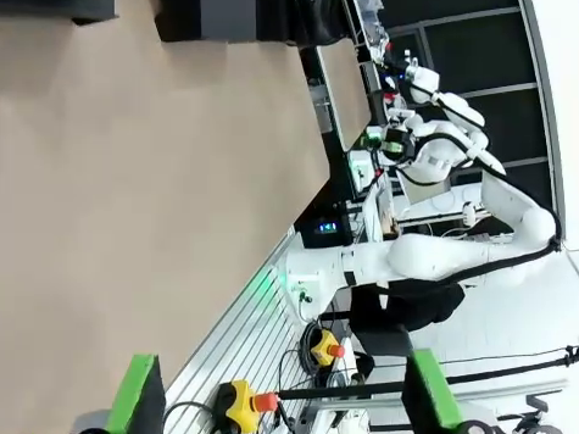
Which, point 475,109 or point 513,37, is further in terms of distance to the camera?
point 475,109

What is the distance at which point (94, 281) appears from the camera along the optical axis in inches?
15.46

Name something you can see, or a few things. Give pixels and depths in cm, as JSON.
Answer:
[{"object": "red stop button", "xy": [265, 401], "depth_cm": 75.9}]

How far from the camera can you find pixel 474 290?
11.662 ft

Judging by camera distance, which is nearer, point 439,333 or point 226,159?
point 226,159

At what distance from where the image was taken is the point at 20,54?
1.097 feet

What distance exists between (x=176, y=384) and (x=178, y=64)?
50.2 cm

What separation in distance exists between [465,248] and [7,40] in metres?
1.00

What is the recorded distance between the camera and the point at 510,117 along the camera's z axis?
13.077 feet

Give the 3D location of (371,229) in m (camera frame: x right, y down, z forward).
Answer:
(0.407, 0.062, 2.179)

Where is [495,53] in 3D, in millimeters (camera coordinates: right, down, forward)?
(2009, -1625, 3815)

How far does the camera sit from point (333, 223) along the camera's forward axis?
301.2cm

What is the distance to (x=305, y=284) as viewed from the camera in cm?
114.6

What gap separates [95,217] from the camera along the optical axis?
409 mm

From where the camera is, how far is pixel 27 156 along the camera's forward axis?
337mm

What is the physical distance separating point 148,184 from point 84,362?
0.723 ft

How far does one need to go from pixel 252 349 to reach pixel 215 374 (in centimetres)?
16.9

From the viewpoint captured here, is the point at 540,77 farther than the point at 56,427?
Yes
